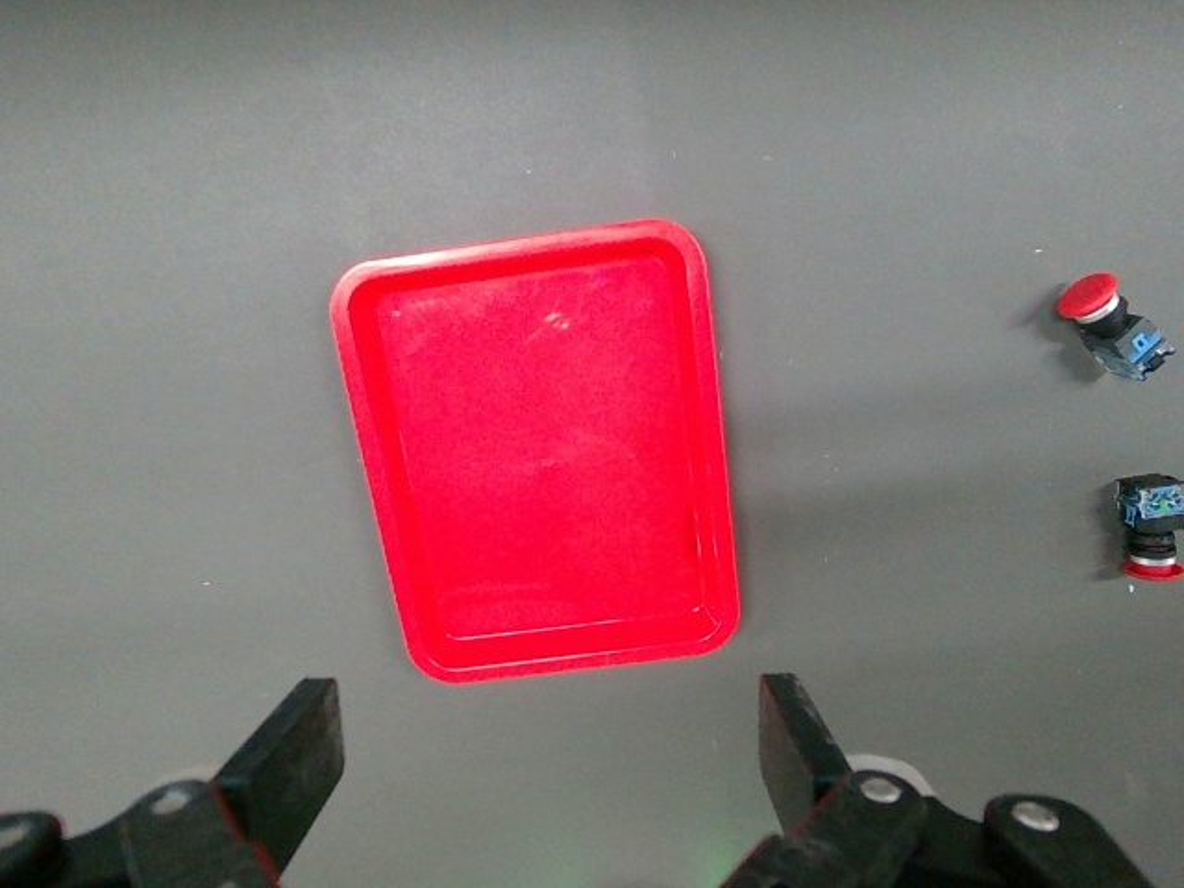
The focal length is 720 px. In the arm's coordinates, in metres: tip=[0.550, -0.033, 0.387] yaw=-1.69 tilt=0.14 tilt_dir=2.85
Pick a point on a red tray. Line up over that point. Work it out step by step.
Red tray: at (531, 380)
Going straight down, the gripper lands at: (595, 419)
Offset right in the image ≈ -0.047 m
Offset up in the image ≈ 0.032 m
Image right, in the arm's axes = (cos(yaw), sin(yaw)) = (cos(-1.69), sin(-1.69)) = (-0.119, -0.993)
Image up, in the arm's axes = (-sin(yaw), cos(yaw)) = (0.993, -0.119)
Move = offset right · image right + offset up · image up = -0.047 · (-0.119, -0.993) + 0.032 · (0.993, -0.119) = (0.037, 0.043) m
New position = tip + move = (0.550, -0.033) + (0.037, 0.043) = (0.587, 0.010) m
Distance to move = √(0.037² + 0.043²) = 0.057 m
Lined up to begin with (within 0.02 m)? 0.057 ≥ 0.02, so no
